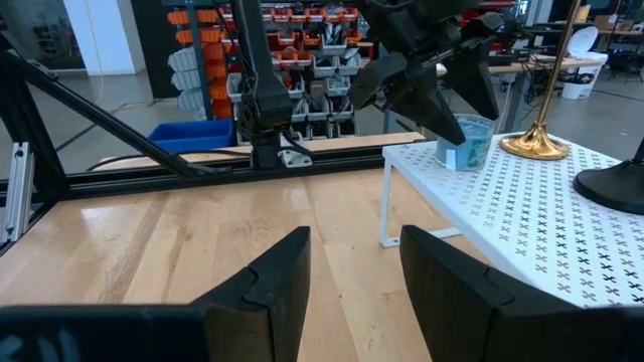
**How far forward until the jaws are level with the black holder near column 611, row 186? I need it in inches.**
5.8 inches

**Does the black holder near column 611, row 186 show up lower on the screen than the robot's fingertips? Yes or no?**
No

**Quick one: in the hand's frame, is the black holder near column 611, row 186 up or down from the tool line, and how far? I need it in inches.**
Down: 1.5 inches

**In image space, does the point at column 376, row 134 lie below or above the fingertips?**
Above

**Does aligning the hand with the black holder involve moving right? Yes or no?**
Yes

